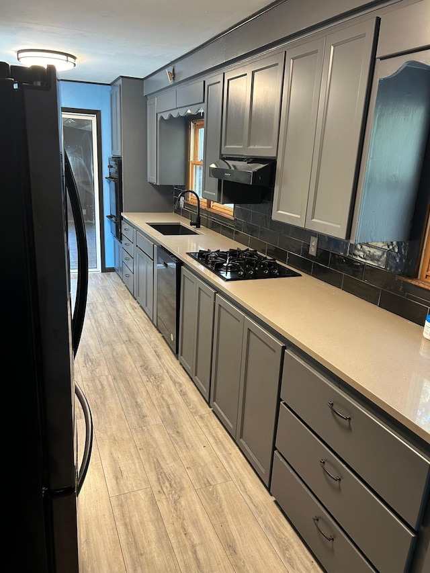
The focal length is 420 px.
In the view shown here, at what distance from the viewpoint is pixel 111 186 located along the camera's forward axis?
545 cm

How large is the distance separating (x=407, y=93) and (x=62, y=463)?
1.85 metres

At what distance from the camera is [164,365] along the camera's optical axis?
3.41 m

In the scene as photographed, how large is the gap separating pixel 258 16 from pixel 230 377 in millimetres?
2176

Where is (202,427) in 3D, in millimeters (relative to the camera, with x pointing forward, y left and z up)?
(2654, 78, -882)

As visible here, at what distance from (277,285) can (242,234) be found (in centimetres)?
119

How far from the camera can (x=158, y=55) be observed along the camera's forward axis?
3729 millimetres

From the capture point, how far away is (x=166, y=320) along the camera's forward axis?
365 centimetres

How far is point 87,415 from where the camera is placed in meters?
1.41

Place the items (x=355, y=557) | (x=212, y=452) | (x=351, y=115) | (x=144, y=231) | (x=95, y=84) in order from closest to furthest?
(x=355, y=557) → (x=351, y=115) → (x=212, y=452) → (x=144, y=231) → (x=95, y=84)

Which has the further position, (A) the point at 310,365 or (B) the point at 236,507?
(B) the point at 236,507

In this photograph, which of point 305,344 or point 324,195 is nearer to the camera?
point 305,344

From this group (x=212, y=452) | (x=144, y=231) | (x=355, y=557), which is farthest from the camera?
(x=144, y=231)

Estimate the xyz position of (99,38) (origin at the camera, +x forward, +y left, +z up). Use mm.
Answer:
(3244, 886, 1895)

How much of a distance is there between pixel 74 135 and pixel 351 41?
4.47 meters

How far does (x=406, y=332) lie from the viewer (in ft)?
6.20

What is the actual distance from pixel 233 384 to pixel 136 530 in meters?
0.88

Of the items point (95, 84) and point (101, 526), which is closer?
point (101, 526)

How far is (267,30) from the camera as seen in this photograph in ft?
8.16

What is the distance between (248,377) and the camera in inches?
88.4

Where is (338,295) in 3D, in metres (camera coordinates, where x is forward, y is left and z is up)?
(2.36, -0.69, -0.05)

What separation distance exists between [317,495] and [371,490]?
34 centimetres

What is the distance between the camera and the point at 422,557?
1.25 metres
